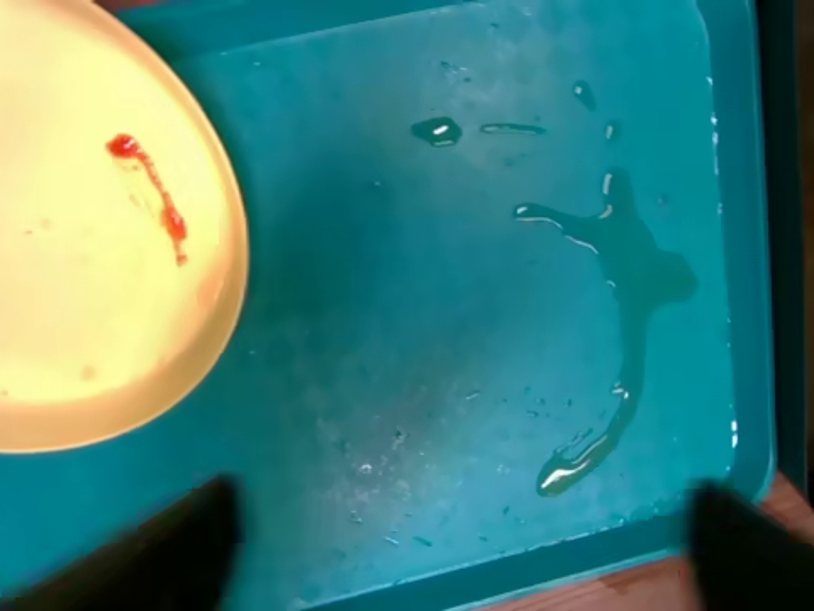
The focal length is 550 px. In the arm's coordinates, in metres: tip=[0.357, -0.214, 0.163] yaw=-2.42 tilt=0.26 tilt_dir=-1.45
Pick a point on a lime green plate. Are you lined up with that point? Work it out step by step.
Lime green plate: pixel (48, 255)
Where the gripper would land: (410, 294)
Gap right in the picture ≈ -0.147 m
Gap up in the picture ≈ 0.022 m
Picture right, in the arm's axes = (cos(yaw), sin(yaw)) = (cos(-2.42), sin(-2.42)) = (-0.751, -0.661)
Picture up, in the arm's axes = (-sin(yaw), cos(yaw)) = (0.661, -0.751)
Move = gap right × picture right + gap up × picture up = -0.147 × (-0.751, -0.661) + 0.022 × (0.661, -0.751) = (0.125, 0.081) m
Target = tip + move = (0.357, -0.214) + (0.125, 0.081) = (0.482, -0.133) m
Length of the move = √(0.125² + 0.081²) = 0.149 m
Lined up (within 0.02 m)? 0.149 ≥ 0.02, so no
